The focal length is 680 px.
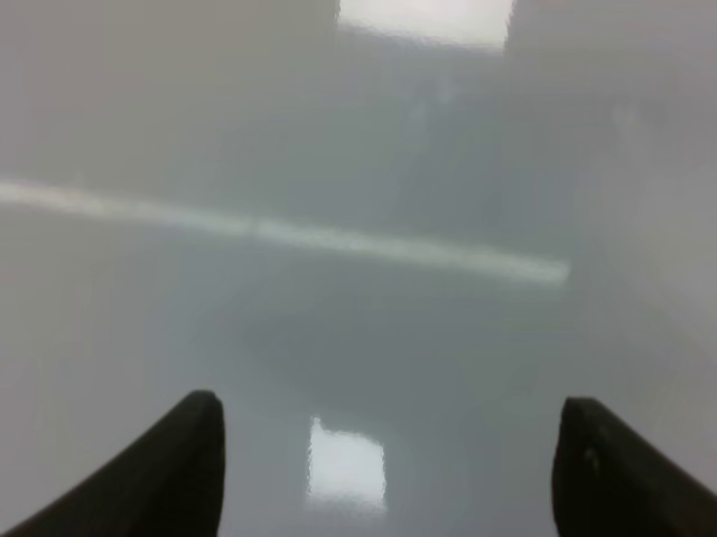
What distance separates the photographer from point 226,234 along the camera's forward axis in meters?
0.232

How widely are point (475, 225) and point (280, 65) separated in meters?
0.084

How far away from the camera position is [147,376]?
237mm

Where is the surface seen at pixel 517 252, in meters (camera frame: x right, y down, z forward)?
(0.053, -0.004, 0.225)

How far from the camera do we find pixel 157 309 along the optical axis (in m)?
0.235

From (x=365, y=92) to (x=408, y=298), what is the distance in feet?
0.230

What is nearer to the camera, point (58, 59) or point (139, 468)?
point (139, 468)

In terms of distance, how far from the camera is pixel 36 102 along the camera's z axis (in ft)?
0.766

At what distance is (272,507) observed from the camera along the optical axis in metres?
0.238

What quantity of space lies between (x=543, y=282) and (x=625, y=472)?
140mm

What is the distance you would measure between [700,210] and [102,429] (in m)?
0.213

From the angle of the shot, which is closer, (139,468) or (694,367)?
(139,468)

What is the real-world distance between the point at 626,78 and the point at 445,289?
0.089 metres

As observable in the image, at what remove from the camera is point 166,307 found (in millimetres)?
235

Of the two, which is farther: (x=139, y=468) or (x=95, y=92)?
(x=95, y=92)

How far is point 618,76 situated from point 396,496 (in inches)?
6.19

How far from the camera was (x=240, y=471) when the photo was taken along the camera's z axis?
0.779 feet

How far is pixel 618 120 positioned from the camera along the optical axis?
222 millimetres

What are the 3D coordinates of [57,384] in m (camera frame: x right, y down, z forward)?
(-0.104, 0.042, 0.239)

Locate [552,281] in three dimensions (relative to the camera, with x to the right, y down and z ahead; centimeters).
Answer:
(6.4, 0.5, 22.5)

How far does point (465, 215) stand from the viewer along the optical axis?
0.226 metres
